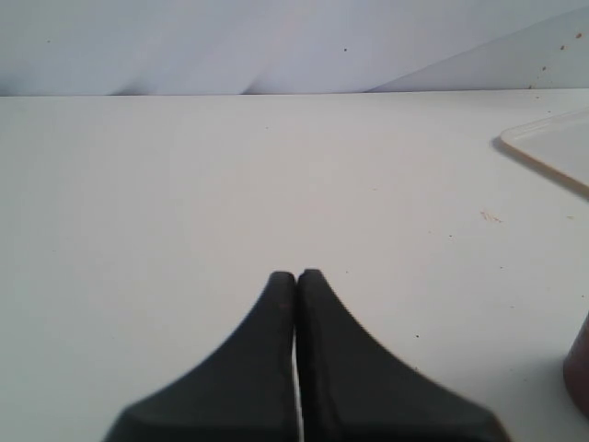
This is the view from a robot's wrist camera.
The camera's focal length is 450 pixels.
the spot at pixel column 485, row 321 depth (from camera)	33.2 cm.
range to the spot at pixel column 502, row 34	68.4 cm.
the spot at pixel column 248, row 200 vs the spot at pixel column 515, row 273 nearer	The spot at pixel column 515, row 273.
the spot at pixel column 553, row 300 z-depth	34.9 cm.
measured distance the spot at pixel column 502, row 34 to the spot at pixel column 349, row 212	43.3 cm.
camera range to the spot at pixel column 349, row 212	45.2 cm.
